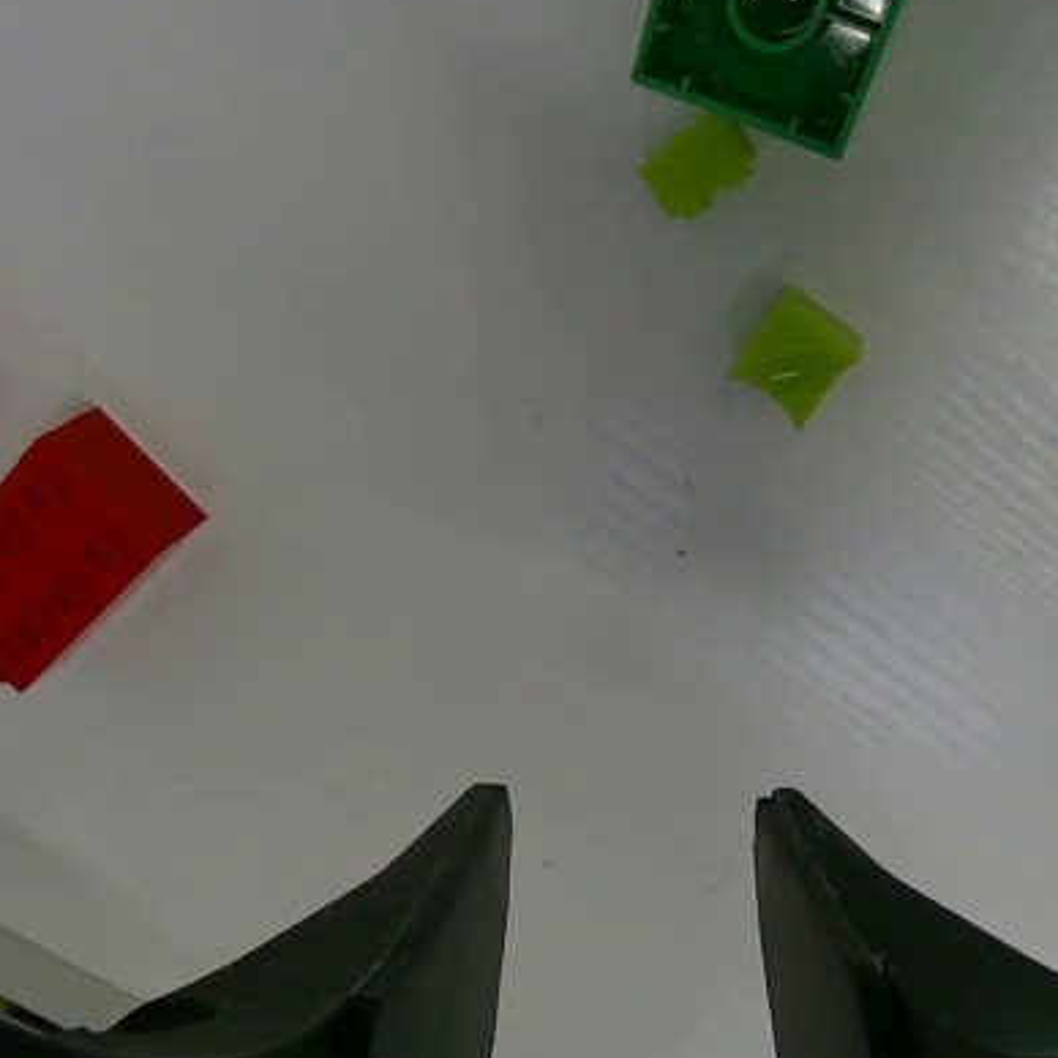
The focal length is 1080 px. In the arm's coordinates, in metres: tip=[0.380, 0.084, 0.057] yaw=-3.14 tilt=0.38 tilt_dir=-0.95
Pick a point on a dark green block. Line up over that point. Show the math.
Dark green block: at (767, 53)
Spot straight below the gripper: (718, 566)
Error right in the picture ≈ 0.007 m
Error up in the picture ≈ 0.089 m
Picture right, in the arm's axes = (cos(yaw), sin(yaw)) = (cos(-3.14), sin(-3.14)) = (-1.000, -0.002)
Picture up, in the arm's axes = (-sin(yaw), cos(yaw)) = (0.002, -1.000)
Move = error right × picture right + error up × picture up = 0.007 × (-1.000, -0.002) + 0.089 × (0.002, -1.000) = (-0.007, -0.089) m
Goal = tip + move = (0.380, 0.084) + (-0.007, -0.089) = (0.373, -0.005) m
Distance to move = √((-0.007)² + (-0.089)²) = 0.089 m
Lined up before moving (within 0.02 m)? 0.089 ≥ 0.02, so no
